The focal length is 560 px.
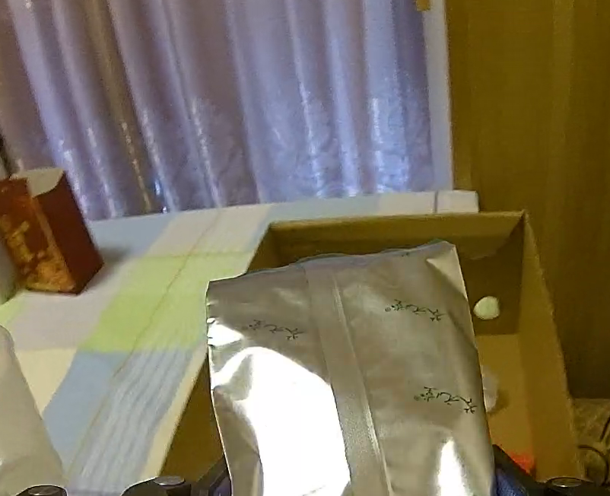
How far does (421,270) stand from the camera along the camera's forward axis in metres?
0.12

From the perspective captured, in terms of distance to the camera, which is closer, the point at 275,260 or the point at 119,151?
the point at 275,260

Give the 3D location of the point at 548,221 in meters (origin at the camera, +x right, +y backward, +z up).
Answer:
(0.319, -0.710, 0.040)

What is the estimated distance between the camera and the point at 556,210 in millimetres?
697

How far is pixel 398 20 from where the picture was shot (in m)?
1.32

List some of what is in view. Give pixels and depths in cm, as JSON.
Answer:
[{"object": "dark red carton", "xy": [40, 234], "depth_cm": 61.0}, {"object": "table", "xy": [125, 317], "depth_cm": 59.7}, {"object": "silver foil bag", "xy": [345, 416], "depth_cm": 10.8}]

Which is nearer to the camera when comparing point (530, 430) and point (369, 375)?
point (369, 375)

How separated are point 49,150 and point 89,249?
1.10m

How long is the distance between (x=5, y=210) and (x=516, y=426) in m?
0.58

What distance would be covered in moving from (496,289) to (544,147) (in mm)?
293

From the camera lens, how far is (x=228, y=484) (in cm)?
10.4

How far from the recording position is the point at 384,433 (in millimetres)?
105

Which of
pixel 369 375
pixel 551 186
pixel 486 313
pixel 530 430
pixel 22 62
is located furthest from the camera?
pixel 22 62

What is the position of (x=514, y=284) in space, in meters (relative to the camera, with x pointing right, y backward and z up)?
(0.170, -0.443, -0.028)

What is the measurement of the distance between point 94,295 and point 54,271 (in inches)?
2.33

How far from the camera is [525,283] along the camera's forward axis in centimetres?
42.1

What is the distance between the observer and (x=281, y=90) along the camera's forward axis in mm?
1496

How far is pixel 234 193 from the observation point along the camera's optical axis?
1.66 metres
